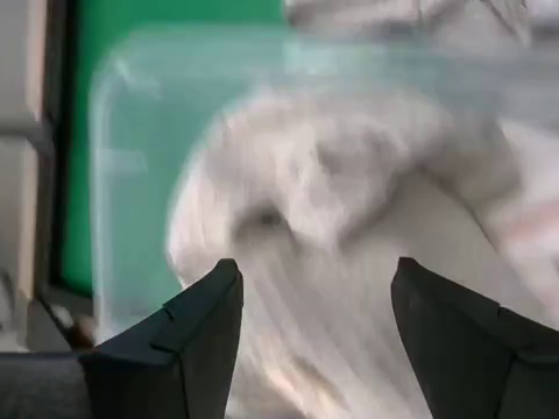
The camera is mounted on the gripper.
depth at point (46, 257): 13.9 inches
point (86, 42) distance from lens: 12.4 inches
distance from camera to point (64, 121): 12.9 inches
